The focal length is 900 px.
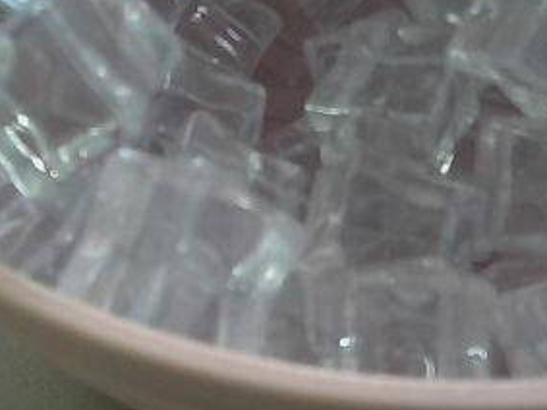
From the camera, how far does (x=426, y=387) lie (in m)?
0.099

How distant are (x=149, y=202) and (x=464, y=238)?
5.5 centimetres

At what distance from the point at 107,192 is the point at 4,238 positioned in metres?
0.029

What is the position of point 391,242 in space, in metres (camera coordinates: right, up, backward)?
(0.020, -0.006, -0.153)

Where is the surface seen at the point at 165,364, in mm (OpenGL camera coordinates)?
(-14, -20, -112)

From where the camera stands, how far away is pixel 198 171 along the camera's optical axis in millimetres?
142

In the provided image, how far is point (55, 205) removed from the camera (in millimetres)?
142

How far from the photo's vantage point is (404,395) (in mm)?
99

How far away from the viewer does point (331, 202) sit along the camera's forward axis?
15.6 centimetres

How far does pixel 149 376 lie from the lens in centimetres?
11.5

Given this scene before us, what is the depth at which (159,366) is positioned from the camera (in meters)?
0.113

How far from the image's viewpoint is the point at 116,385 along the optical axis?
12.3 cm

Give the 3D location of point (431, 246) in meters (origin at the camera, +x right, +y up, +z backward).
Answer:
(0.026, -0.007, -0.154)

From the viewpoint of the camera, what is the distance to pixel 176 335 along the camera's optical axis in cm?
11.6
